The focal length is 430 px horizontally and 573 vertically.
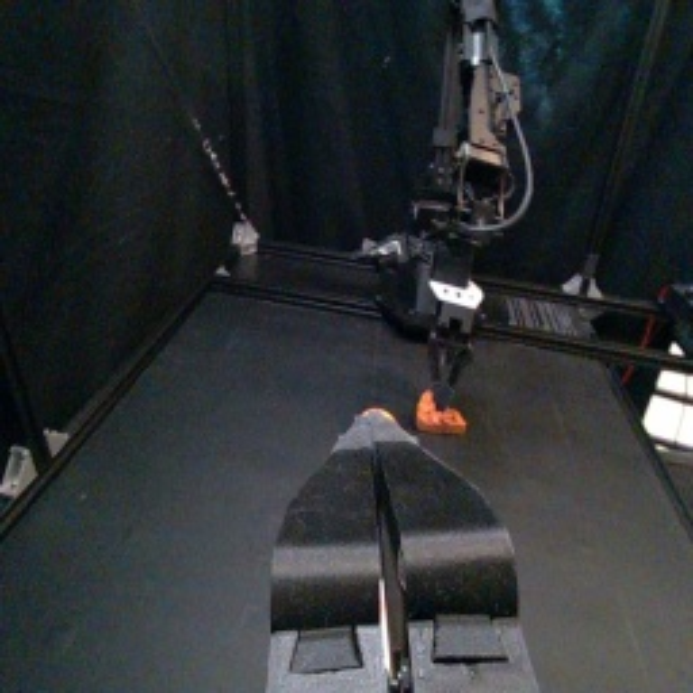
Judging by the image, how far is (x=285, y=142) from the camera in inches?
41.96

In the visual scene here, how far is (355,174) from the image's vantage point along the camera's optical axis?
1.04m

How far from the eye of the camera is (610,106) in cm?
90.1

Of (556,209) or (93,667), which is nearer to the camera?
(93,667)

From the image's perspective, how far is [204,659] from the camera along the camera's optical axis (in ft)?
1.20

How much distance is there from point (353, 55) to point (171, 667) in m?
0.94

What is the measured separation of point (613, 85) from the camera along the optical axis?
0.89 meters

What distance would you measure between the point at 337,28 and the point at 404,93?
18.8 centimetres

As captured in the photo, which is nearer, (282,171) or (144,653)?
(144,653)

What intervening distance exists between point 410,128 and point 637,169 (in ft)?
1.69

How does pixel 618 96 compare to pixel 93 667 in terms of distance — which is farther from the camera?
pixel 618 96

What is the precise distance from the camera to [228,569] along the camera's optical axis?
1.399ft

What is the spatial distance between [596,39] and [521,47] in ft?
0.48

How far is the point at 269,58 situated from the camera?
1.00 m

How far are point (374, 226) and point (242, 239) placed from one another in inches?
13.14

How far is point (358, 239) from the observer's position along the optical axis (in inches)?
43.15

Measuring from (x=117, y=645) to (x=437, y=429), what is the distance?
16.68 inches

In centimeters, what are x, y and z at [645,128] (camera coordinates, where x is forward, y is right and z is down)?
(90.5, 64.6, -35.2)

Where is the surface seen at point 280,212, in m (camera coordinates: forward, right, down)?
(1.129, -0.177, -0.267)

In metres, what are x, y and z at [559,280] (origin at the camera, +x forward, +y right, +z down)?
(1.042, 0.525, -0.123)

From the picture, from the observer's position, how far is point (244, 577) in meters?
0.42
